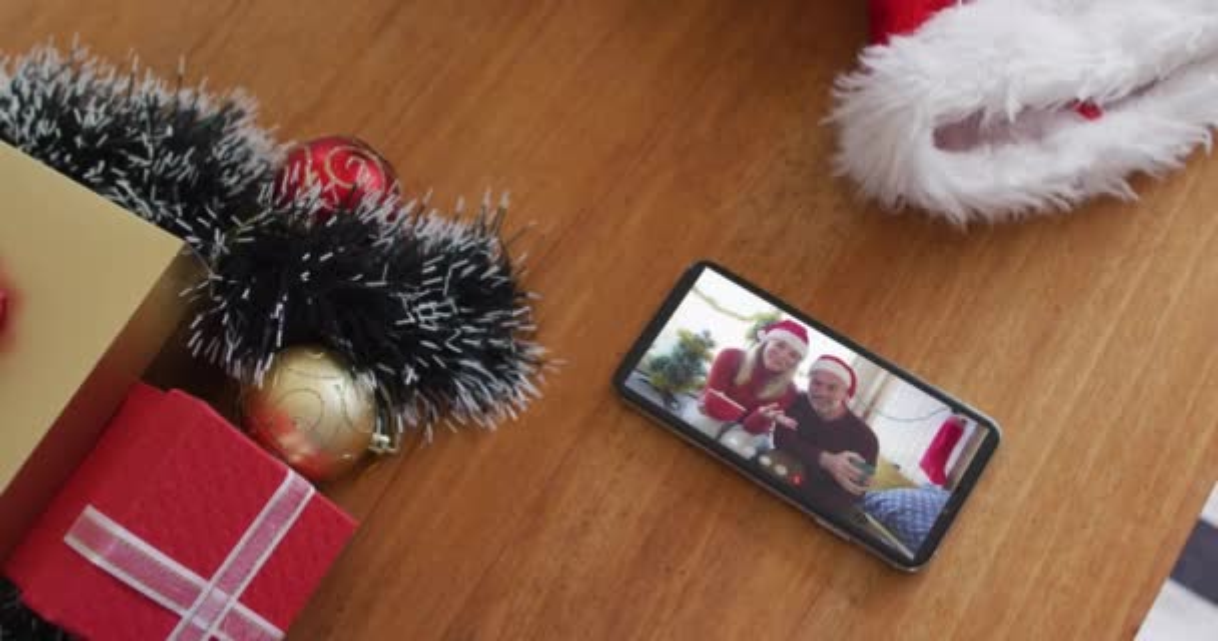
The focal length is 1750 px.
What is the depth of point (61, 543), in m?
0.720
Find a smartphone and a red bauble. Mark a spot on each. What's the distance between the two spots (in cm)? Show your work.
Smartphone: at (810, 415), depth: about 80.5 cm
Red bauble: at (335, 173), depth: about 78.7 cm
Difference across the image: about 24.2 cm
Depth difference = 80.5 - 78.7 = 1.8 cm
Total distance = sqrt(difference across the image^2 + depth difference^2) = sqrt(24.2^2 + 1.8^2) = 24.3 cm
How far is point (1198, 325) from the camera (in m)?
0.824
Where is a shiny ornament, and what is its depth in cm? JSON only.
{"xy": [311, 411], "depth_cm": 75.5}
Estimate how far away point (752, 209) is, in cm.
83.8
